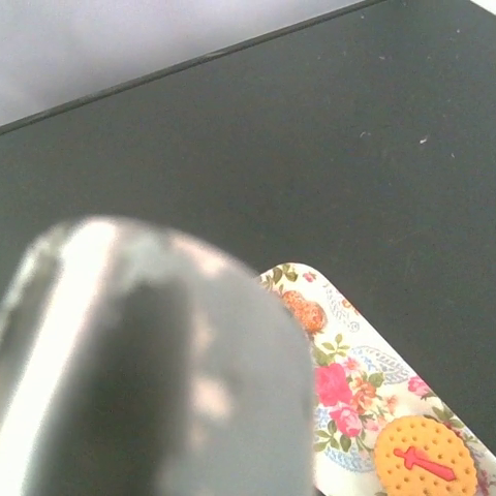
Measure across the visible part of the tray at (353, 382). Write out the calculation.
Actual span ≈ 7.5 cm
Edges: (314, 461), (411, 368)
Span in the image = sqrt((411 - 314)^2 + (461 - 368)^2) = 134 px
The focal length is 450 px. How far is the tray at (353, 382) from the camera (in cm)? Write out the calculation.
Depth = focal length * actual span / span in the image = 450 * 7.5 / 134 = 25.2 cm
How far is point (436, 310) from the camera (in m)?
0.284
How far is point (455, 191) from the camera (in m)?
0.336
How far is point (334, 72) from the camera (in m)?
0.426
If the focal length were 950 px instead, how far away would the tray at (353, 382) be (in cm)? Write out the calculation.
Depth = focal length * actual span / span in the image = 950 * 7.5 / 134 = 53.2 cm
